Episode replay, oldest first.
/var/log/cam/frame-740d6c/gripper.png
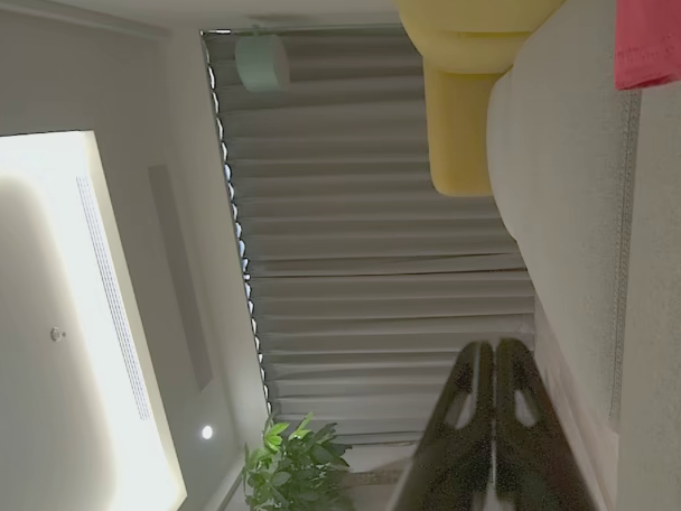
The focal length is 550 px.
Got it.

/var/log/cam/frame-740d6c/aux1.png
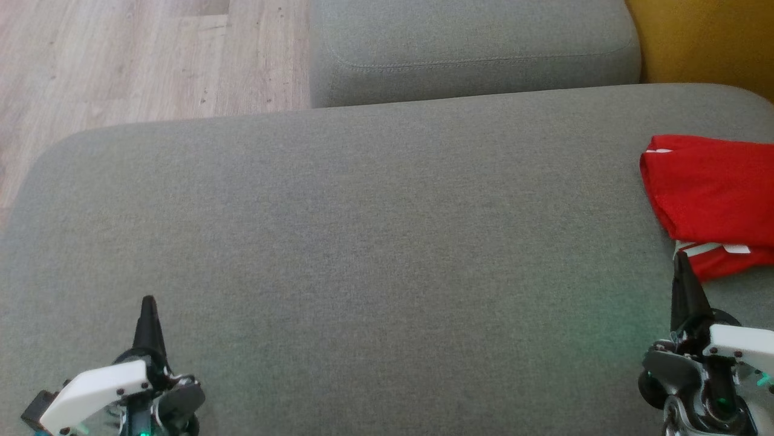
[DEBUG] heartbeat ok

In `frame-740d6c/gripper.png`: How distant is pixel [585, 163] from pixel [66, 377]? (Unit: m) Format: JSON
{"value_m": 2.73}
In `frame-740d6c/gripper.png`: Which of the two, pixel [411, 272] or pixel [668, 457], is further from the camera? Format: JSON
{"value": "pixel [411, 272]"}
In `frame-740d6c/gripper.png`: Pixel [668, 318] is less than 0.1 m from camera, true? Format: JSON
{"value": false}
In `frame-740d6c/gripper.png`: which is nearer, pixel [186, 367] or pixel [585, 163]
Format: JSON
{"value": "pixel [585, 163]"}
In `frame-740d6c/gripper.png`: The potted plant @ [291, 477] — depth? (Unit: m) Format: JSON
{"value_m": 3.42}
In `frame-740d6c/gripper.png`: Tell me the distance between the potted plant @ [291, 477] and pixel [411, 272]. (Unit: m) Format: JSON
{"value_m": 1.53}
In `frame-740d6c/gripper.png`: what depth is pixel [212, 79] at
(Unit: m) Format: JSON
{"value_m": 3.82}
